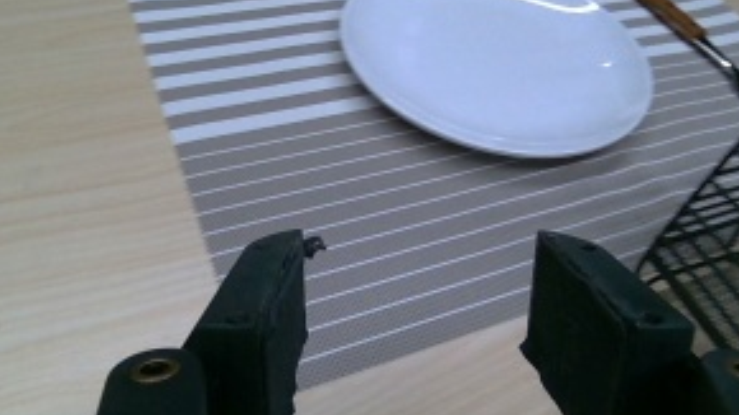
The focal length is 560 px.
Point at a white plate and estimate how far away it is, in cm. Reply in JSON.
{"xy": [498, 52], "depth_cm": 37.1}
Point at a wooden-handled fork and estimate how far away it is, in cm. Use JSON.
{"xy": [684, 26], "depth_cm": 41.4}
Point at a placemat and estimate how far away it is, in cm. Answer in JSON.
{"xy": [345, 199], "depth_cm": 28.8}
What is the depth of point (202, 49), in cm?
34.4
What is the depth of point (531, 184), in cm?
31.0
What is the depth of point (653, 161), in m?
0.333
